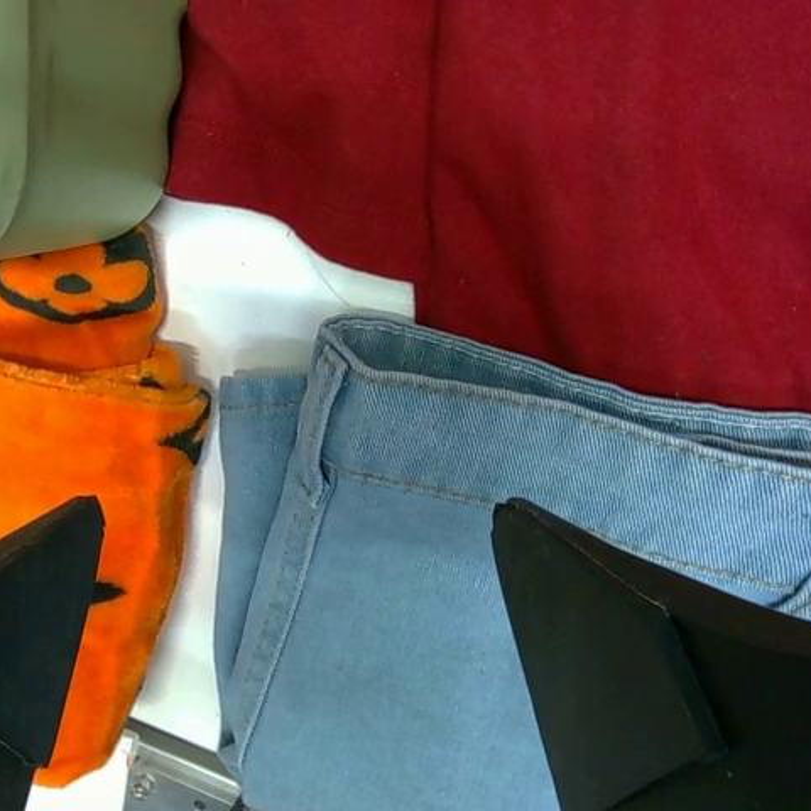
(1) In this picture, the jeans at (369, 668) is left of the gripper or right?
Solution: From what I can see, right.
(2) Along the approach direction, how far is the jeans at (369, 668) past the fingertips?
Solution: 1.2 cm along the approach axis.
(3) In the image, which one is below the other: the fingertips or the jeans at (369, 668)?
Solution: In the image, the jeans at (369, 668) is below the fingertips.
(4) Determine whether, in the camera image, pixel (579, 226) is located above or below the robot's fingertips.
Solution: In the camera image, pixel (579, 226) is above the robot's fingertips.
